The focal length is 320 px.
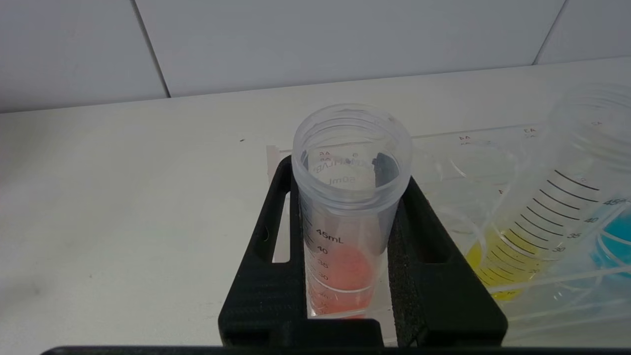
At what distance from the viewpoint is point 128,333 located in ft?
0.562

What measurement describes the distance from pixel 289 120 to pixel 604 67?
0.359m

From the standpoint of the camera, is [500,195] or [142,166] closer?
[500,195]

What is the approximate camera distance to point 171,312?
179 mm

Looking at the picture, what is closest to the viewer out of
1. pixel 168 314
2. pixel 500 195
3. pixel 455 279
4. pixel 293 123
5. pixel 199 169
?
pixel 455 279

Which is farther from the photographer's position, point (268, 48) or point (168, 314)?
point (268, 48)

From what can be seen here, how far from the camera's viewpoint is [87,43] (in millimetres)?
277

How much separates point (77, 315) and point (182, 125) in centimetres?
17.1

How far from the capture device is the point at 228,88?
328 mm

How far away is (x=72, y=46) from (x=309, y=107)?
0.709ft

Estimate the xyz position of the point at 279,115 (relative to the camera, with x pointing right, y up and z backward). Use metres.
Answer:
(-0.034, 0.058, -0.302)

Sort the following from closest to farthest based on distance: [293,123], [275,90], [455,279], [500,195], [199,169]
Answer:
[455,279]
[500,195]
[199,169]
[293,123]
[275,90]

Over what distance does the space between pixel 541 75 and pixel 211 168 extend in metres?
0.357

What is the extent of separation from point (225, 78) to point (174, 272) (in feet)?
0.657

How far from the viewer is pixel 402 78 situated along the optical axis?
34.6cm

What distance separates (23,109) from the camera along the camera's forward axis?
1.022 feet

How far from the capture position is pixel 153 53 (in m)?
0.292

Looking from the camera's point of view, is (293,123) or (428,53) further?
(428,53)

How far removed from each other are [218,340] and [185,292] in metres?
0.036

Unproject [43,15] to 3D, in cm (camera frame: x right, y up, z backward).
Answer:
(-22.2, 13.2, -25.6)

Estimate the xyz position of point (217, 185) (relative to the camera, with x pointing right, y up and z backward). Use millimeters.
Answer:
(-74, -6, -244)

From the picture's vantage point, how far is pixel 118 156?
0.266 metres

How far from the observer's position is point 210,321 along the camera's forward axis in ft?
0.576
